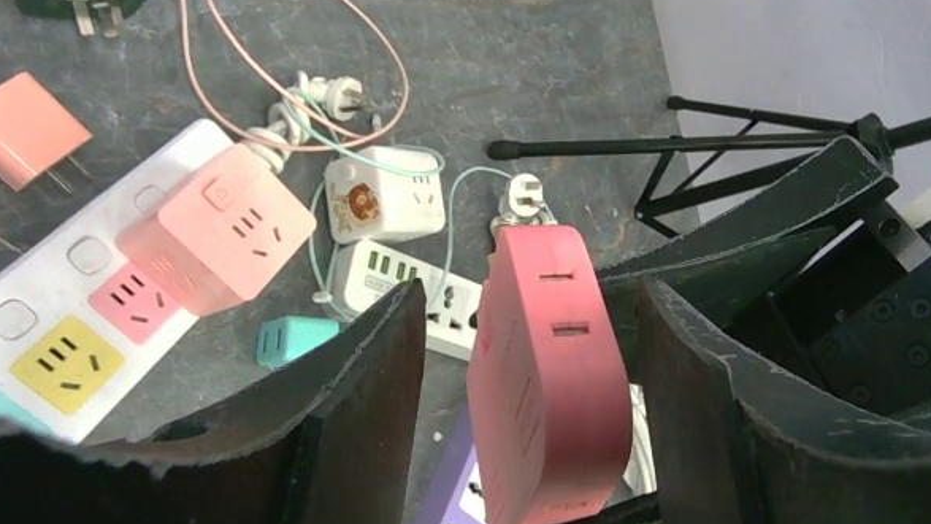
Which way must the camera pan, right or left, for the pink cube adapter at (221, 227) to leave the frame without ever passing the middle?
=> right
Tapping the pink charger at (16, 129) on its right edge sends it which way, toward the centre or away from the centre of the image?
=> away from the centre
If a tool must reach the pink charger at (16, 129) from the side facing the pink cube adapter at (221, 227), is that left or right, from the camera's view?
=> right
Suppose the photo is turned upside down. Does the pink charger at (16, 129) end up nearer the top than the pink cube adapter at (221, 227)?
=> no
